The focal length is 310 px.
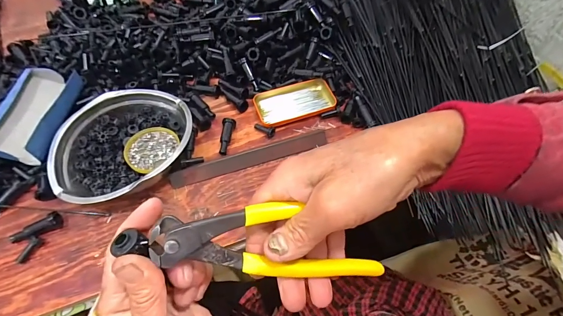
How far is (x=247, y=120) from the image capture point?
577 millimetres

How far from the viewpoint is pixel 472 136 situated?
7.17 inches

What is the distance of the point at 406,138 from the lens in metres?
0.18

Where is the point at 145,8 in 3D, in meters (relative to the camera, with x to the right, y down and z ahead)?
(-0.325, -0.358, 0.742)

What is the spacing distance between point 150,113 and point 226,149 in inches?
5.88

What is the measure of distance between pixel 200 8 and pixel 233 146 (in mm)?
401

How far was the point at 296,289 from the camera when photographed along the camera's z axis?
21.8 cm

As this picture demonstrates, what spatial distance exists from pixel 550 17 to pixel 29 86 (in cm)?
98.9

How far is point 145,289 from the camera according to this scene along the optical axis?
0.19m

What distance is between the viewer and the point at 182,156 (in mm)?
513

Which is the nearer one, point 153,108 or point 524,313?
point 153,108

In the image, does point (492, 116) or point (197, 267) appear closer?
point (492, 116)

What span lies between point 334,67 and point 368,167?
50.0 cm

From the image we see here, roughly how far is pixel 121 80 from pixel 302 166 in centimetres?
51.6

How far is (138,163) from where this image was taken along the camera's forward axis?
49.1 centimetres

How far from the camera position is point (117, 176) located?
1.609 feet

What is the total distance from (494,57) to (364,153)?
562mm

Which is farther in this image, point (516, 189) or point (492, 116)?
point (516, 189)

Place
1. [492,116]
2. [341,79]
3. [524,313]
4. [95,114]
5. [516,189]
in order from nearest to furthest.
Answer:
[492,116] → [516,189] → [95,114] → [341,79] → [524,313]

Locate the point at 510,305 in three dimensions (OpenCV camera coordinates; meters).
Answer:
(0.512, 0.330, 0.695)

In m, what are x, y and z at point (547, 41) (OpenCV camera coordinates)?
(0.546, -0.240, 0.638)

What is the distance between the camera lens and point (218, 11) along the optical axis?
0.69m

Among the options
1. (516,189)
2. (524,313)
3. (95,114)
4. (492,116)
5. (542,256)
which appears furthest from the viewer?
(524,313)
